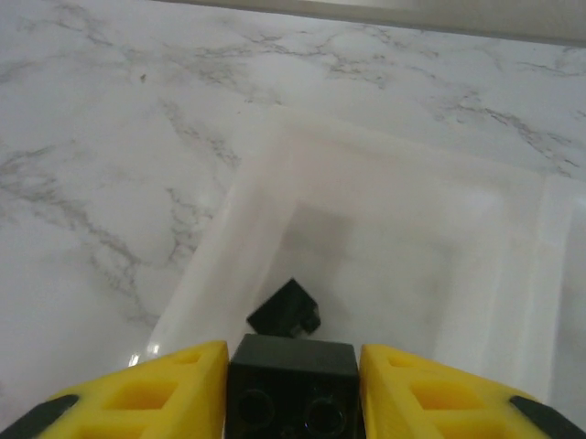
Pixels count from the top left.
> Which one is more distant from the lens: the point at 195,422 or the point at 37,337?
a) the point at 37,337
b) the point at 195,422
a
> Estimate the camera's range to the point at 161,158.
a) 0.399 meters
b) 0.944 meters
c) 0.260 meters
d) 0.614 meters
c
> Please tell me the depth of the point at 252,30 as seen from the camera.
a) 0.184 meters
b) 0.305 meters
b
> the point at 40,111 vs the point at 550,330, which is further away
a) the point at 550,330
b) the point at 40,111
b
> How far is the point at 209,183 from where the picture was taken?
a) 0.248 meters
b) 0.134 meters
a
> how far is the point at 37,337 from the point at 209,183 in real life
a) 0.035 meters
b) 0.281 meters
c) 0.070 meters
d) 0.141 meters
d
